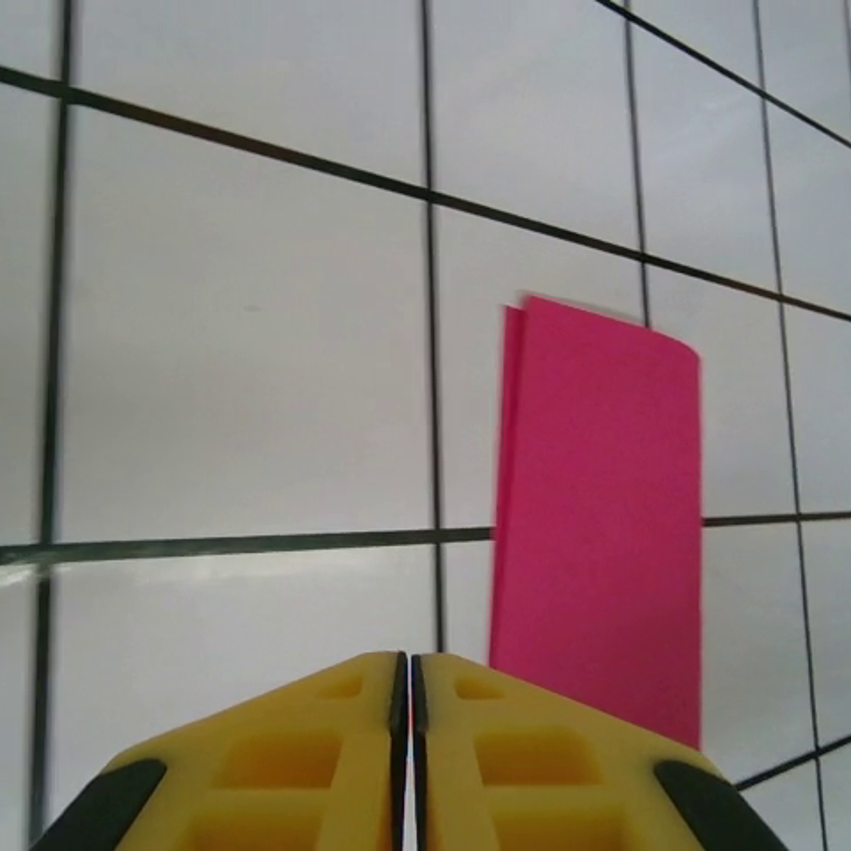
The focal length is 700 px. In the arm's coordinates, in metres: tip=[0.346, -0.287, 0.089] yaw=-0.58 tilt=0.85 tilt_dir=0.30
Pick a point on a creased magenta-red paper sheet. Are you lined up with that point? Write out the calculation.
Creased magenta-red paper sheet: at (594, 603)
Going straight down, the gripper lands at: (201, 625)
Offset right in the image ~ 0.131 m
Offset up in the image ~ 0.000 m
Image right, in the arm's axes = (cos(yaw), sin(yaw)) = (cos(-0.58), sin(-0.58)) = (0.836, -0.548)
Image up, in the arm's axes = (-sin(yaw), cos(yaw)) = (0.548, 0.836)
Move = offset right * image right + offset up * image up = 0.131 * (0.836, -0.548) + 0.000 * (0.548, 0.836) = (0.110, -0.072) m
New position = tip + move = (0.346, -0.287) + (0.110, -0.072) = (0.456, -0.359) m
Length of the move = sqrt(0.110**2 + (-0.072)**2) = 0.131 m
Lined up (within 0.02 m)? 0.131 >= 0.02, so no
